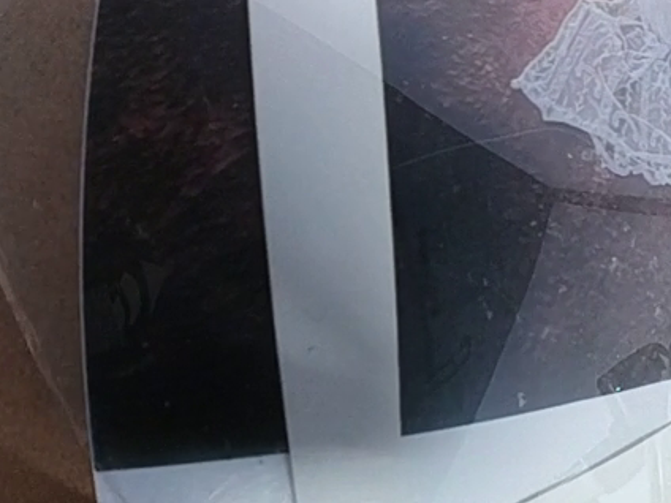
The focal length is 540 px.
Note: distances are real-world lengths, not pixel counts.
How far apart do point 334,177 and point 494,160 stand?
1.46 inches

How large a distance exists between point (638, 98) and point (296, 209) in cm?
10.4

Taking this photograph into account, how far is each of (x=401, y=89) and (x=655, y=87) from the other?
0.089 metres

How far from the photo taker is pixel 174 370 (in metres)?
0.086

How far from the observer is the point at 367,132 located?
0.096 m

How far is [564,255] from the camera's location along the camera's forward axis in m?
0.122

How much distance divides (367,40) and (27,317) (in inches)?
2.95

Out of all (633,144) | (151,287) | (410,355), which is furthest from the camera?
(633,144)

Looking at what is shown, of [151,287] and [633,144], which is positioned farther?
[633,144]

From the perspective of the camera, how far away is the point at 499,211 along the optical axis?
11.2 centimetres

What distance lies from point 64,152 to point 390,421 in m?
0.079

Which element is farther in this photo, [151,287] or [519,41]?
[519,41]

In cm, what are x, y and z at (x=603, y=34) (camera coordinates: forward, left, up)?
(12.1, -6.9, 5.7)

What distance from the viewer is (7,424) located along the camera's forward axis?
7.5 centimetres

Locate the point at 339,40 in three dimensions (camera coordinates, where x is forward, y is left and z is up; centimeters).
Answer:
(9.2, -0.1, 3.8)

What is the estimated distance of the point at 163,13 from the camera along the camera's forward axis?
79 mm

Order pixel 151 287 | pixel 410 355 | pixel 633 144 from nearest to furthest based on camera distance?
1. pixel 151 287
2. pixel 410 355
3. pixel 633 144

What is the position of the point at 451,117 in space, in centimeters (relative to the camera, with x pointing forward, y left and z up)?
(10.4, -2.3, 2.7)

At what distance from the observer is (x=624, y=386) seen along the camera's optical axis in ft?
0.465

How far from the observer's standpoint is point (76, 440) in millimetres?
80

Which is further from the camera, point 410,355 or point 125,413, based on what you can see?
point 410,355

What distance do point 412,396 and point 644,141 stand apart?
96 millimetres

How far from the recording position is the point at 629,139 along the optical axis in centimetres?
12.9
